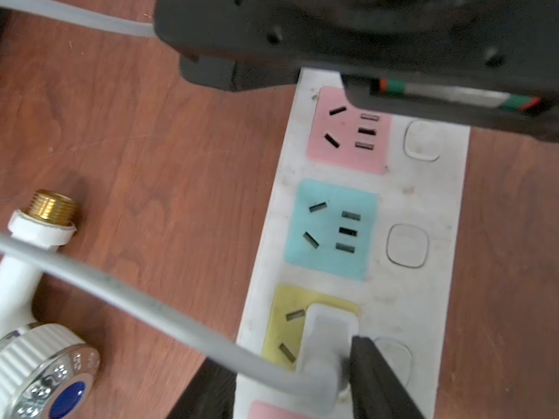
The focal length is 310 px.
Which is nearest the camera out of the white faucet seen at (x=10, y=318) and the power strip seen at (x=417, y=200)?
=> the power strip
how far is the white plug seen at (x=330, y=333) from the power strip seen at (x=417, y=200) in real life
=> 0.059 m
What distance is the white plug seen at (x=330, y=333) from the camera at?
=> 0.109 m
Depth to point (x=404, y=288), please.
=> 0.117 m
Estimate how far point (x=28, y=372) lies from the white faucet seen at (x=10, y=318) in the physical scene.
=> 0.038 m
For point (x=167, y=68) and point (x=458, y=246), which is farther from the camera?
=> point (x=167, y=68)
